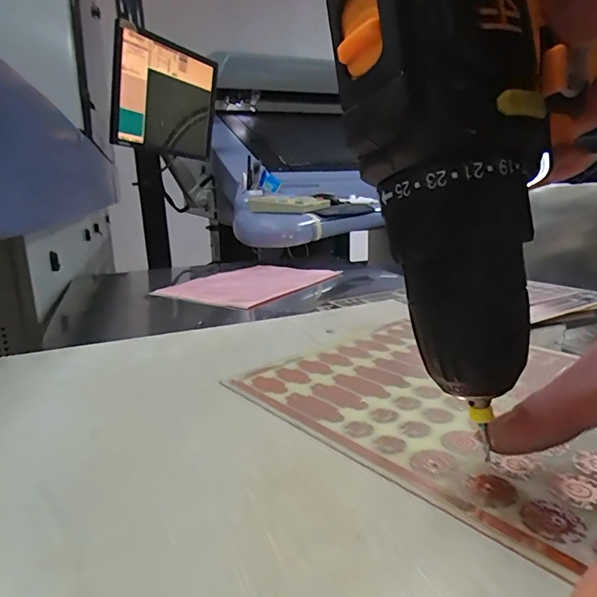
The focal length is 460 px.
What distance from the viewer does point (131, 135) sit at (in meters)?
1.258

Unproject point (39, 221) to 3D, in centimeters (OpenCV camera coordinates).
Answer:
(-59.2, -17.5, 104.7)

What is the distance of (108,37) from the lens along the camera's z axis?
189.6 cm

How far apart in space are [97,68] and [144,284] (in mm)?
1173

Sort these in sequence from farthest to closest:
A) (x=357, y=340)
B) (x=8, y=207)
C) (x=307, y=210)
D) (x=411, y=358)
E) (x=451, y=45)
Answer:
1. (x=307, y=210)
2. (x=8, y=207)
3. (x=357, y=340)
4. (x=411, y=358)
5. (x=451, y=45)

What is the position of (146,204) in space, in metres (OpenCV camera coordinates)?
(-0.654, -0.402, 1.966)

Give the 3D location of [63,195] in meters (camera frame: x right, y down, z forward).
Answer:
(-0.574, -0.252, 1.118)

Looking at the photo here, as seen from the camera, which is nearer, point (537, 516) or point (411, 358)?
point (537, 516)

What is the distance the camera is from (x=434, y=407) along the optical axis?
20.2 cm

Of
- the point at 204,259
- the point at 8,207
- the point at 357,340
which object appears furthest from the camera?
the point at 204,259

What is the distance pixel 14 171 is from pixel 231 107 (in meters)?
1.201

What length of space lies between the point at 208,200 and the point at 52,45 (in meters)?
0.847

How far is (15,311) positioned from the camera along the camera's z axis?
662mm

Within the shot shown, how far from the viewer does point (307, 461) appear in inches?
6.57

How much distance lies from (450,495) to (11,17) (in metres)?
0.829

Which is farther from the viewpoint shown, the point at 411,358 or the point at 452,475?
the point at 411,358

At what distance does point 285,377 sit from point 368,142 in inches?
5.51

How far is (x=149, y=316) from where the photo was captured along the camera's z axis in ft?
4.210

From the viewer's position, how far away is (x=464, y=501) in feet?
0.475

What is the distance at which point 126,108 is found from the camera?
122.3 cm

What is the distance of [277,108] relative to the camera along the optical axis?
1992 mm

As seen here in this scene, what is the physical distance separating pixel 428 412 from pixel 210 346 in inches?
6.21

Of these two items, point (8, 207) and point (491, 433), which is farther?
point (8, 207)
